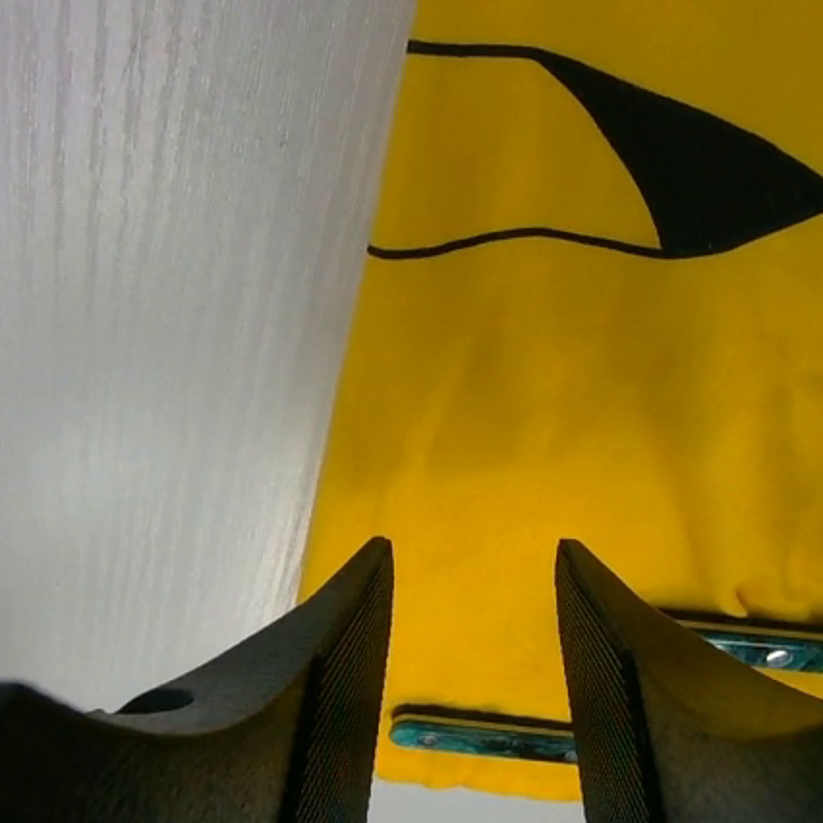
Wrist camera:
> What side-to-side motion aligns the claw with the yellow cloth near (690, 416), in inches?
right: 1.8 inches
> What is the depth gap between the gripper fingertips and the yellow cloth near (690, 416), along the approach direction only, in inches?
1.0 inches
